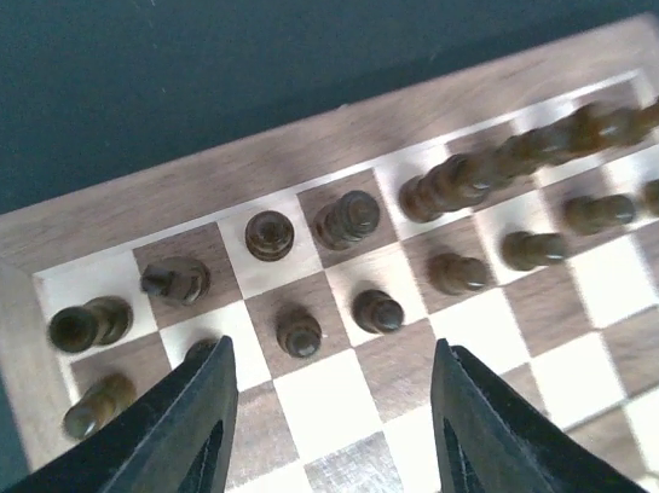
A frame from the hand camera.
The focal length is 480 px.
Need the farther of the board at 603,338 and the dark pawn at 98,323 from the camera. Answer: It's the board.
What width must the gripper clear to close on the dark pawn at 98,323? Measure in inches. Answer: That'd be about 0.5 in.
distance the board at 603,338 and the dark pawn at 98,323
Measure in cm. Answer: My estimate is 18.0 cm.
